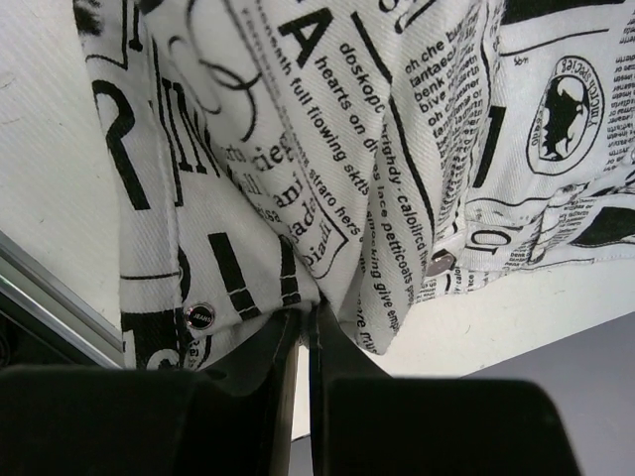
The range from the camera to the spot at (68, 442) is 26 mm.
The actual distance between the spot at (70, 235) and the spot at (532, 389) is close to 236 mm.
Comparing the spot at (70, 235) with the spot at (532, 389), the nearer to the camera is the spot at (532, 389).
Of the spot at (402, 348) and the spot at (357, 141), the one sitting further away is the spot at (402, 348).
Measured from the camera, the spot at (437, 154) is 123 mm away.
